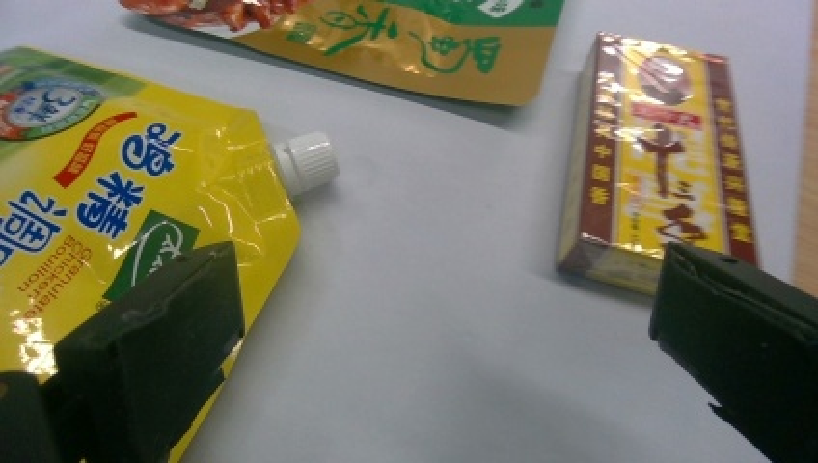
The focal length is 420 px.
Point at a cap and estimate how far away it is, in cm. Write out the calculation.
Position in the image: (305, 155)
Edges: (280, 171), (333, 154)
Apparent size = √((333 - 280)² + (171 - 154)²) = 56 px
True size ≈ 2.2 cm
Depth = focal length · true size / apparent size = 420 · 2.2 / 56 = 16.5 cm
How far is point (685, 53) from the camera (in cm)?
18.4
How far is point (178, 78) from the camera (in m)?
0.213
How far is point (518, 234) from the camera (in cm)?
16.7
